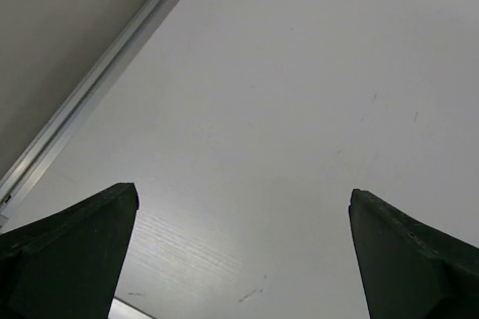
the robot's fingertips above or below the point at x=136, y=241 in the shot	above
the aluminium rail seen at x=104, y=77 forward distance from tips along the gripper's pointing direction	31.9cm
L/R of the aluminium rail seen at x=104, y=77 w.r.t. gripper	left
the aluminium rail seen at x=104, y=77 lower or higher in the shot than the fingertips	higher
